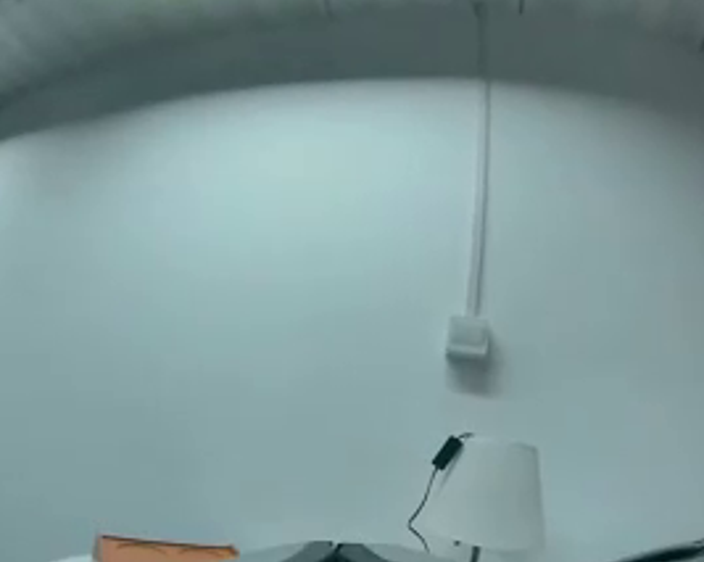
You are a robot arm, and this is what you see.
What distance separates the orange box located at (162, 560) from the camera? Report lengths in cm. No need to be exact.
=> Around 47 cm
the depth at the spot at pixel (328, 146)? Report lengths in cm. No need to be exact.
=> Around 120 cm
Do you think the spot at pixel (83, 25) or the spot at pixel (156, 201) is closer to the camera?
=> The spot at pixel (156, 201)
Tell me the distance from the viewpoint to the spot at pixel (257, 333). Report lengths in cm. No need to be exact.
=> Around 98 cm
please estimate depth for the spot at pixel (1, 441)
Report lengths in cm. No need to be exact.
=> Around 99 cm
